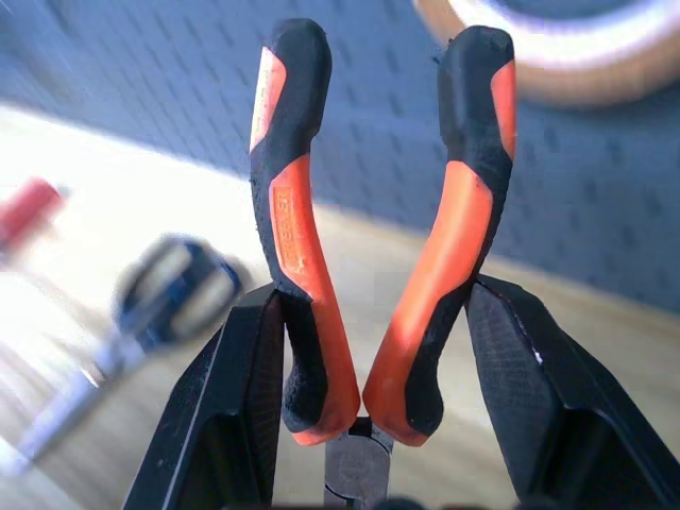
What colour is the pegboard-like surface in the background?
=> Greyish blue
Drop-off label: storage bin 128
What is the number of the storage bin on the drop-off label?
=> The storage bin is number 128.
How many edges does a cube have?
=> A cube has 12 edges.
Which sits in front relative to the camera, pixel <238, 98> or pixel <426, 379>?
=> pixel <426, 379>
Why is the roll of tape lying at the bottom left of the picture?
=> The roll is actually at the top right of the picture, not the bottom left.
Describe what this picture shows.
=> A gripper's two dark jaws hold a pair of pliers by their orange and black handles, with blurry scissors, a red object and a roll of tape in the background.
